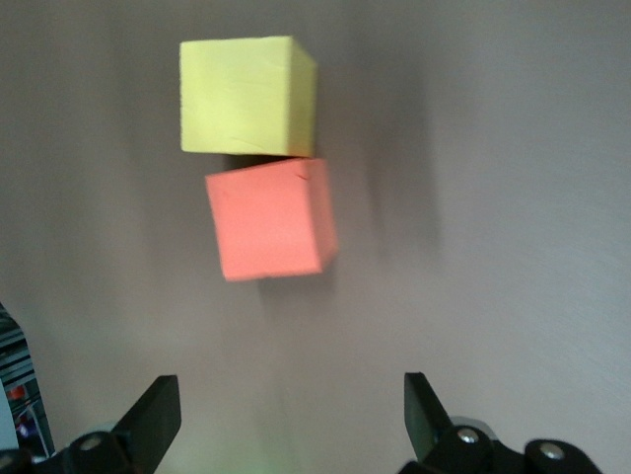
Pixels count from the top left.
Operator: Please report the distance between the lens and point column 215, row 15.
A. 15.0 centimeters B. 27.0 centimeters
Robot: B
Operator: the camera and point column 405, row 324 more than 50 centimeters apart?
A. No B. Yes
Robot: A
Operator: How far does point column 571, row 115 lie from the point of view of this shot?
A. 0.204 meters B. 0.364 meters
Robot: A
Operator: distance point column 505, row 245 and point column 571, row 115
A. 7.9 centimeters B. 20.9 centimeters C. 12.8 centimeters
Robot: A
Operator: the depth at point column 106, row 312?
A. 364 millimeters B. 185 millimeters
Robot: A
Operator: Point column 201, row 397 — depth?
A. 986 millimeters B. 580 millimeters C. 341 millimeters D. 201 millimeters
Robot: C
